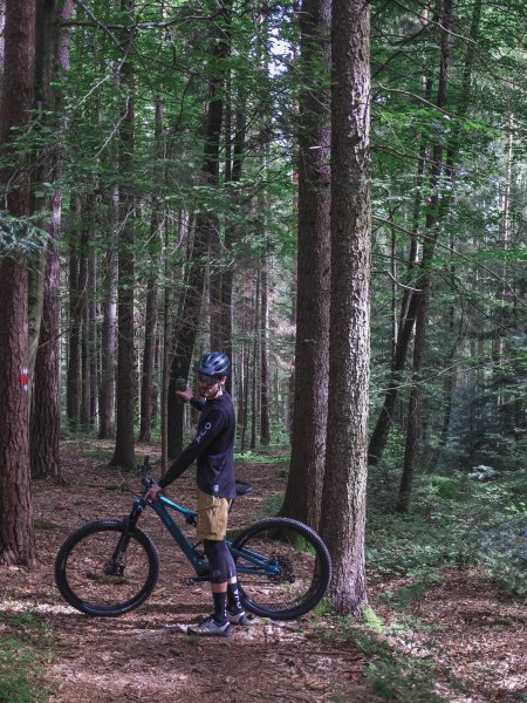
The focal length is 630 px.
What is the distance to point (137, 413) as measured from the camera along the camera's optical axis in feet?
92.8

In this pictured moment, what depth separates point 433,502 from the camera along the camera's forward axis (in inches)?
509

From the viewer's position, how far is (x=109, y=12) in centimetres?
840

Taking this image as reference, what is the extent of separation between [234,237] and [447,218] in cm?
511

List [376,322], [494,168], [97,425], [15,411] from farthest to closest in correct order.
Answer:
[97,425], [376,322], [494,168], [15,411]

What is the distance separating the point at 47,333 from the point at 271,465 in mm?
8779

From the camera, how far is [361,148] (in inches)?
213

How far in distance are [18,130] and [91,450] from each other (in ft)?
37.7

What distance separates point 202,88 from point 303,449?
26.0ft

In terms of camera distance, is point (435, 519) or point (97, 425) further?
point (97, 425)

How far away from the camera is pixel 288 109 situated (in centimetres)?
694

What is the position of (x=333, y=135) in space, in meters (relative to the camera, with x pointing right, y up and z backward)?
(0.61, 1.88, -5.52)

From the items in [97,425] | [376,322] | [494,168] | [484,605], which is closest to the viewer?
[484,605]

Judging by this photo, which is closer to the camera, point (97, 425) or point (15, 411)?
point (15, 411)

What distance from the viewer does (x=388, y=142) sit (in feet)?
24.1

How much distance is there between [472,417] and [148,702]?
63.2 feet

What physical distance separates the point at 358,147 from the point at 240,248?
631cm

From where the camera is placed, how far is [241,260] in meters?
14.9

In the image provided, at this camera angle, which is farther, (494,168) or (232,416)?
(494,168)

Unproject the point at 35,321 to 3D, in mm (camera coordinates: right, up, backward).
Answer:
(-2408, 316, -6691)

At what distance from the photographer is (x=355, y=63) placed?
5.39m

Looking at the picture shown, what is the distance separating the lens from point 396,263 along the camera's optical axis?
57.4 feet

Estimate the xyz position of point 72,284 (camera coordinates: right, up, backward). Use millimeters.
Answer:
(-6225, 2189, -20578)
